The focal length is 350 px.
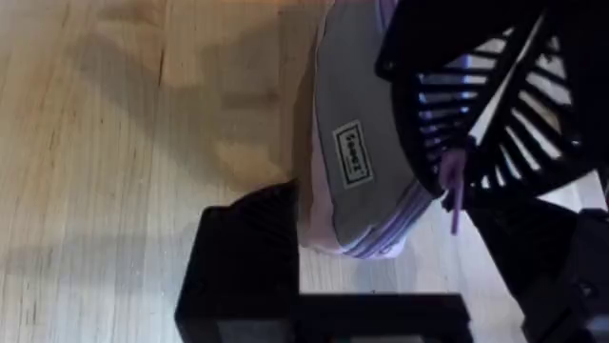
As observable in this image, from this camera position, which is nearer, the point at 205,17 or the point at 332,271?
the point at 332,271

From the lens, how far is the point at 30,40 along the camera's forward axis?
237 millimetres

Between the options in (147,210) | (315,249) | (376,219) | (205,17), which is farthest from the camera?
(205,17)

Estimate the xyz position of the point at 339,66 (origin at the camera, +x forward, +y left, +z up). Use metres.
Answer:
(0.247, -0.027, 0.077)

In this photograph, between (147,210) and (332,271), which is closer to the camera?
(147,210)

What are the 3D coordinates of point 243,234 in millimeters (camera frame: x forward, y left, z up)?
(150, 25, -26)

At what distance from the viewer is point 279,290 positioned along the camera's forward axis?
0.12 metres

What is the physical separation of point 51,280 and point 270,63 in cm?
21.6

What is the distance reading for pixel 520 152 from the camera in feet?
0.43

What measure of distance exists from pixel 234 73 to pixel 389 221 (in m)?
0.17

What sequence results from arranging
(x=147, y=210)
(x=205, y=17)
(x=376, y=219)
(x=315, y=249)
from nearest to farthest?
(x=376, y=219), (x=147, y=210), (x=315, y=249), (x=205, y=17)

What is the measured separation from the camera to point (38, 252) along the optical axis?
20.7 centimetres

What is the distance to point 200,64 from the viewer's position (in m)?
0.27

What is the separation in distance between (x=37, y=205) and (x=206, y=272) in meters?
0.15

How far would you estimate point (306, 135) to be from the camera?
28.3 cm

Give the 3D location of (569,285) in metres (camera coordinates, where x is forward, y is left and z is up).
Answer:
(0.146, -0.113, -0.046)

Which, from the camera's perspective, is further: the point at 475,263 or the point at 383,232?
the point at 475,263

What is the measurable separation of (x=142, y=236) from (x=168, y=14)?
0.569ft

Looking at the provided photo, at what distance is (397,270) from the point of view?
0.28 metres

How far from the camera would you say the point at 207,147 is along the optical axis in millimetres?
255

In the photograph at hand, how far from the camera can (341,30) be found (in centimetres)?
25.6

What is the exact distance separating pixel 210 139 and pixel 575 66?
0.706 feet

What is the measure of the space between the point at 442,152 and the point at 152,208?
184mm
